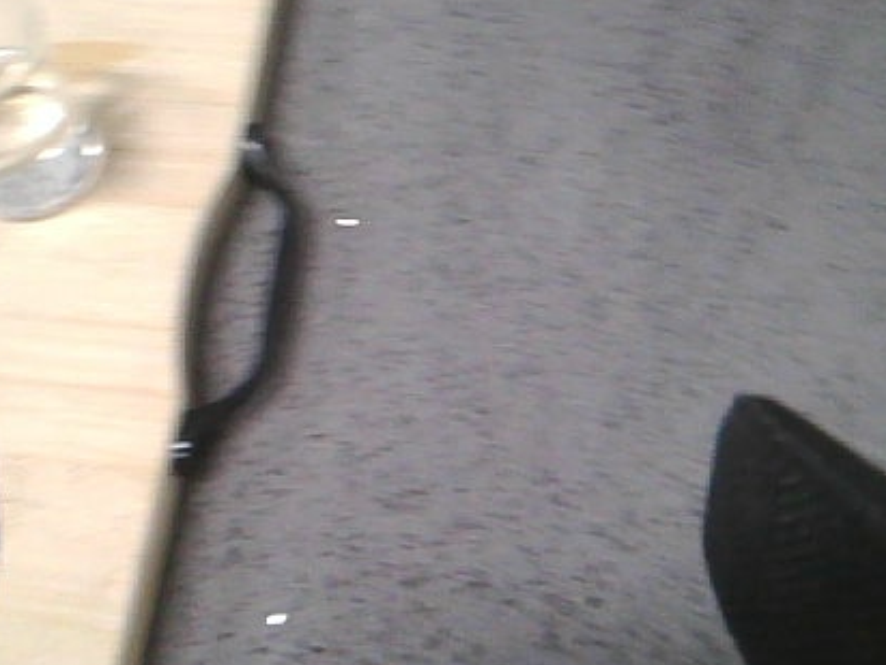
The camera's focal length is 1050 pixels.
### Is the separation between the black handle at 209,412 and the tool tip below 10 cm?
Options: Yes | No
No

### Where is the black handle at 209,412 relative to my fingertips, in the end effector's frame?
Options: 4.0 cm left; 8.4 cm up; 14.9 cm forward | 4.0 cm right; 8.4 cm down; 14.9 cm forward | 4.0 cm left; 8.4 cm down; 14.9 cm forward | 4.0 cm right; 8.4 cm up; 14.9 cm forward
4.0 cm left; 8.4 cm down; 14.9 cm forward

